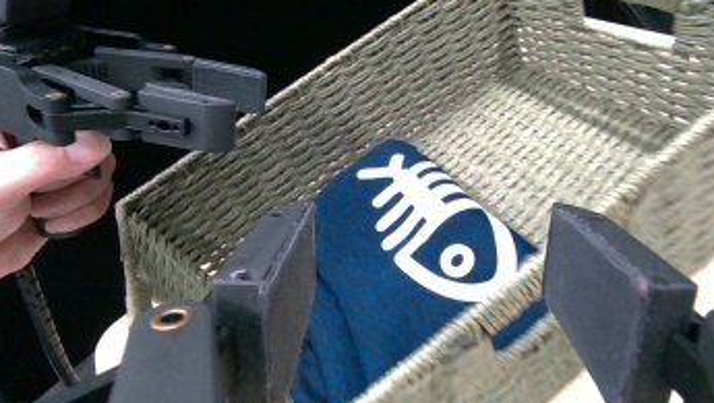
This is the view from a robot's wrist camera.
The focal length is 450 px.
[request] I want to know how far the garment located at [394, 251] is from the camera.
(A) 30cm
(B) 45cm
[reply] A
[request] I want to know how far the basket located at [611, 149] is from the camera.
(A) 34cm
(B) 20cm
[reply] A
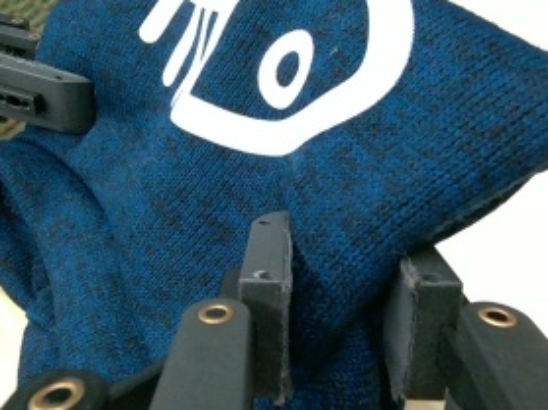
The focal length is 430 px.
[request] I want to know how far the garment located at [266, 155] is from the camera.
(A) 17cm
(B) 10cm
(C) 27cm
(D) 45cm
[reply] B
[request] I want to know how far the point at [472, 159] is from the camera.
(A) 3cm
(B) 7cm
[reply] B
